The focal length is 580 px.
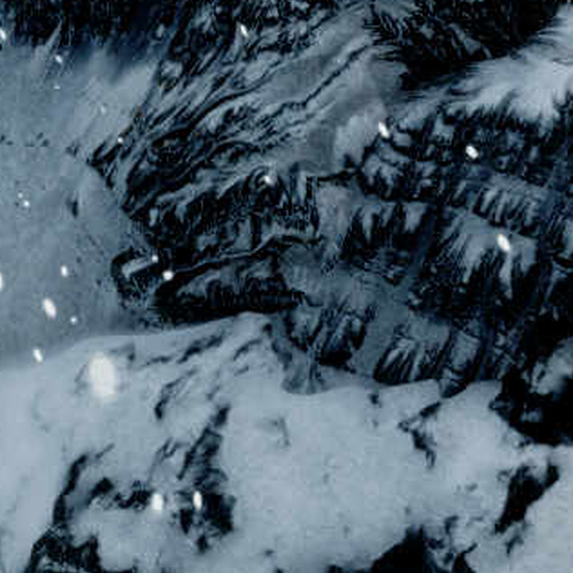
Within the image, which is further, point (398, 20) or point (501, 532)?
point (398, 20)

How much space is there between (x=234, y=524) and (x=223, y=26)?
144 inches

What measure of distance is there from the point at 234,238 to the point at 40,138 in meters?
2.86

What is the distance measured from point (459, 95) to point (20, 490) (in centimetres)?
434

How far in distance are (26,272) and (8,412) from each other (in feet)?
4.11

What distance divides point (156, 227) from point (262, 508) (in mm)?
2268

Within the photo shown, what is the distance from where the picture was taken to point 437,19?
13.0ft

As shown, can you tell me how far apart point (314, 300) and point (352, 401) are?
748 mm

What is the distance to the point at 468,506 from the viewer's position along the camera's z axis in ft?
10.4

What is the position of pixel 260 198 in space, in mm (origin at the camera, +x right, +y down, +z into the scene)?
(-185, -645, 4177)

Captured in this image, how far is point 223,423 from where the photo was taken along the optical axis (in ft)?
13.5

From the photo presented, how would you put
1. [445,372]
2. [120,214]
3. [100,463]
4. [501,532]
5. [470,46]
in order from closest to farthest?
[501,532]
[445,372]
[470,46]
[100,463]
[120,214]

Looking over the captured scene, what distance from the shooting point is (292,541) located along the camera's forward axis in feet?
11.6

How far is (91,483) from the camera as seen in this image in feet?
13.8

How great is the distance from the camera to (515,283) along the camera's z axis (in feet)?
10.8

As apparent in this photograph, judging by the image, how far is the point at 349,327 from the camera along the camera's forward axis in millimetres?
3971

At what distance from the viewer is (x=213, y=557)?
359cm

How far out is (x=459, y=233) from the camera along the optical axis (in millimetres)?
3469

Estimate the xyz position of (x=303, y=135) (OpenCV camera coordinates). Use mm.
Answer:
(123, -1055, 3964)

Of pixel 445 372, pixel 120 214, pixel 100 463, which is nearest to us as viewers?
pixel 445 372

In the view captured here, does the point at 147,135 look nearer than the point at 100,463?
No

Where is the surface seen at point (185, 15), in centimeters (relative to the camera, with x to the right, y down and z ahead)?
(-85, -232, 488)

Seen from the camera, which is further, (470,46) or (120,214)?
(120,214)
